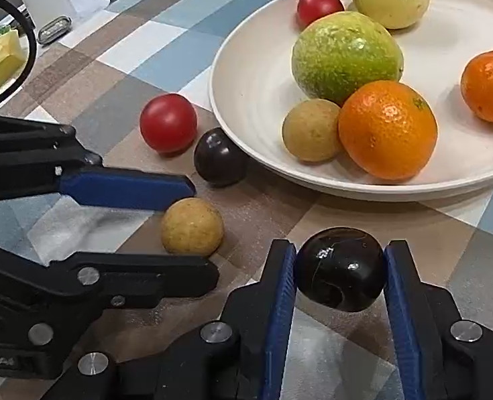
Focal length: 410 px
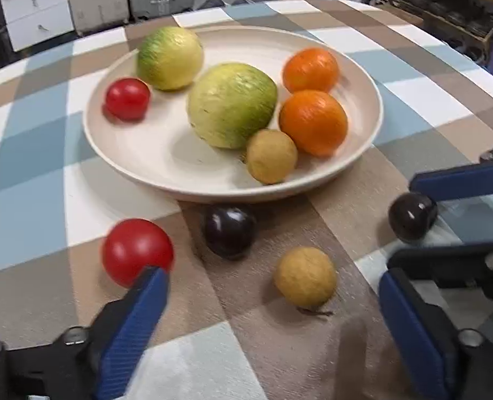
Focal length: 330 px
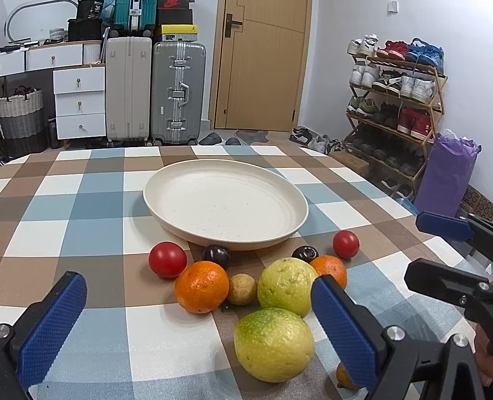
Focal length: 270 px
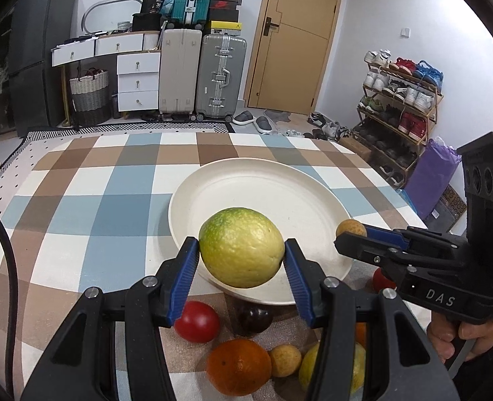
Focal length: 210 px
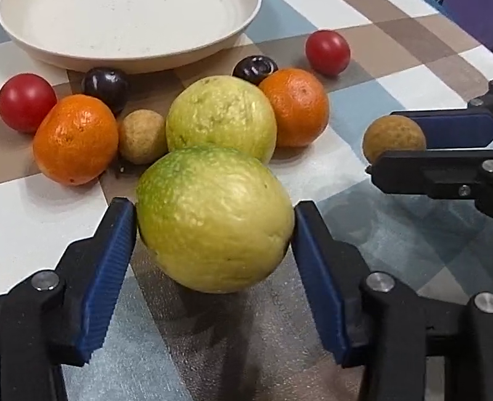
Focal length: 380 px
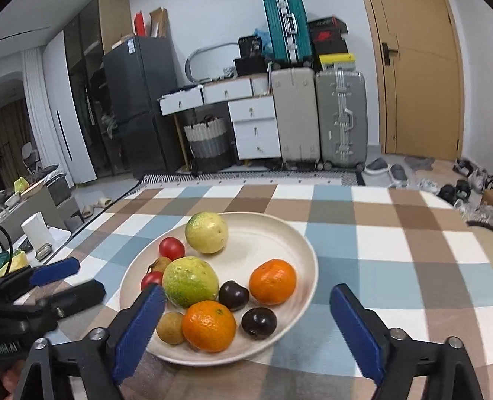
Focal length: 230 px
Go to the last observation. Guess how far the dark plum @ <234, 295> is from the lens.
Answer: 17.4 centimeters, roughly.
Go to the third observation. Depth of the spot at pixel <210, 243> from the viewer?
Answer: That's 24.1 centimeters.
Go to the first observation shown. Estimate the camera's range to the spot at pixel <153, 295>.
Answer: I'd say 13.7 centimeters.
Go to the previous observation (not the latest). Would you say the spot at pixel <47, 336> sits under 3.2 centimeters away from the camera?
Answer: No
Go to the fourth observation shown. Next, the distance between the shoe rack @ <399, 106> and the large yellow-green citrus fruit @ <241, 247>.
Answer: About 174.7 centimeters apart.
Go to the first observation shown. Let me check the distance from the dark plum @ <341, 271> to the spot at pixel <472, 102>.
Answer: Close to 10.7 centimeters.
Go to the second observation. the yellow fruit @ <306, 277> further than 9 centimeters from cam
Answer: Yes
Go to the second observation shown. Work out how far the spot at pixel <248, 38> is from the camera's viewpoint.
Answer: 26.6 centimeters.
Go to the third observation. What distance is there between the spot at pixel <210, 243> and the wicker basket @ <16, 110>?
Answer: Straight line: 173.3 centimeters.
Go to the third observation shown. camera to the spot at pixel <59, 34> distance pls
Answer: 122.8 centimeters.
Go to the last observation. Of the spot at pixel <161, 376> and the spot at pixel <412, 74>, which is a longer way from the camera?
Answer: The spot at pixel <412, 74> lies farther out.
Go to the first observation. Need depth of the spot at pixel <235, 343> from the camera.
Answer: About 8.4 centimeters.
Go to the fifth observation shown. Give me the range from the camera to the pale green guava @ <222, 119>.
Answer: 14.3 centimeters from the camera.
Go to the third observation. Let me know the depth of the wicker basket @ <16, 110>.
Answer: Its depth is about 114.7 centimeters.
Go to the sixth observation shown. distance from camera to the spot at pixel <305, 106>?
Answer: It's 145.3 centimeters away.
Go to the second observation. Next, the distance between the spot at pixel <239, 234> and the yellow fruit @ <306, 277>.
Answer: The distance is about 3.5 centimeters.
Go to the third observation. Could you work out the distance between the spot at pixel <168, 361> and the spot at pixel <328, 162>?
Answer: I get 51.7 centimeters.
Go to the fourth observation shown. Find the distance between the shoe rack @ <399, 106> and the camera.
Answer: That's 114.2 centimeters.
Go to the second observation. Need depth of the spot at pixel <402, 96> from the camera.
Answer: 24.7 centimeters from the camera.
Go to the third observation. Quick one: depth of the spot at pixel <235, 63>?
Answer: Looks like 211.8 centimeters.
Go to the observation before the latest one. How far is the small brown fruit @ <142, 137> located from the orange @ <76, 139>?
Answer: It's about 3.1 centimeters.
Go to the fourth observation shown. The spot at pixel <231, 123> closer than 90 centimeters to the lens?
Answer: No
